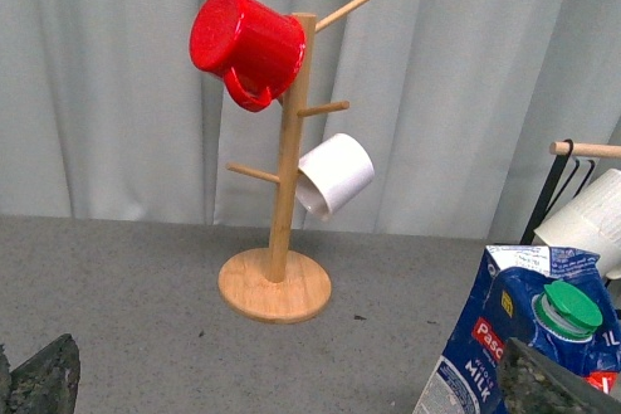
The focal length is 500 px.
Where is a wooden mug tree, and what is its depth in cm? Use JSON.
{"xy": [280, 204], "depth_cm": 51.0}
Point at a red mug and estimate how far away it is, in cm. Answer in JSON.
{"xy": [241, 39], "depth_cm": 36.8}
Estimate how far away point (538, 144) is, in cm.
64.4
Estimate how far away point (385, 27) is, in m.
0.541
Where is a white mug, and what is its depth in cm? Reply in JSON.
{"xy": [336, 174], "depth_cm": 49.5}
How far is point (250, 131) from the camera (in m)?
0.599
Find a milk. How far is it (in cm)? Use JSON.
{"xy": [475, 378], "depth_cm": 31.6}
